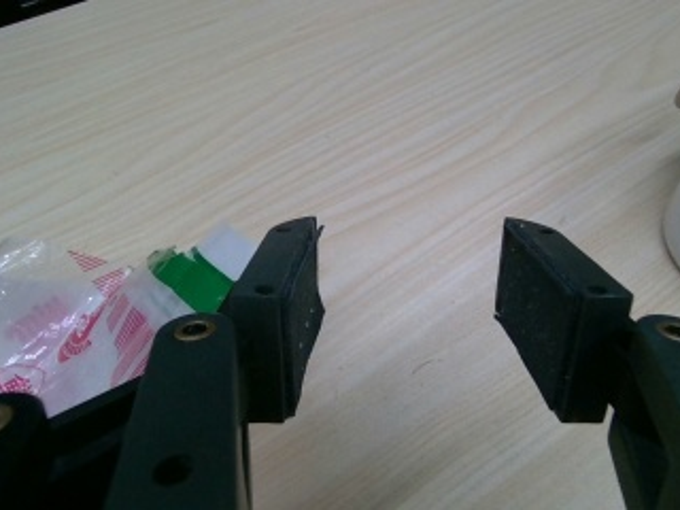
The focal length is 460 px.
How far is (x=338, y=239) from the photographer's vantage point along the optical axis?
209 mm

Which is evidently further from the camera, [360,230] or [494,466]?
[360,230]

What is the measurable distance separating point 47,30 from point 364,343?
0.371m

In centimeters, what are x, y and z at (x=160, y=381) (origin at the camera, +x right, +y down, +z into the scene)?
(-2.4, 1.7, 6.4)

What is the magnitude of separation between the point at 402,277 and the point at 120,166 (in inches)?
6.73

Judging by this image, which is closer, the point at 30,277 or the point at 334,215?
the point at 30,277

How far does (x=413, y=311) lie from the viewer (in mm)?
181

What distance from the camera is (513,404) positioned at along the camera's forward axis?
15.4 centimetres

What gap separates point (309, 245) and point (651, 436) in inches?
2.73

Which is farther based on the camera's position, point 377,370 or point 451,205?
point 451,205

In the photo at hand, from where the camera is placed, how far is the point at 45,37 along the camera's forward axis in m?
0.368

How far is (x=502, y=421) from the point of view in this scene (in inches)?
5.96

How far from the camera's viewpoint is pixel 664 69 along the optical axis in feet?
0.819

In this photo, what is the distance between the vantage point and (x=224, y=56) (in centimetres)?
31.7

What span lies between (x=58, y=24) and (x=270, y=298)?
1.354ft

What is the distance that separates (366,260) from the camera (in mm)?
199

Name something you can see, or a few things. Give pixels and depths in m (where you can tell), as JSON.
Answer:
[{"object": "green strip", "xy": [190, 279], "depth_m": 0.130}, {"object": "packet", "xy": [22, 319]}]

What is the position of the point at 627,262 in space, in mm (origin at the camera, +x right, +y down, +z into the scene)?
(118, 3, 179)
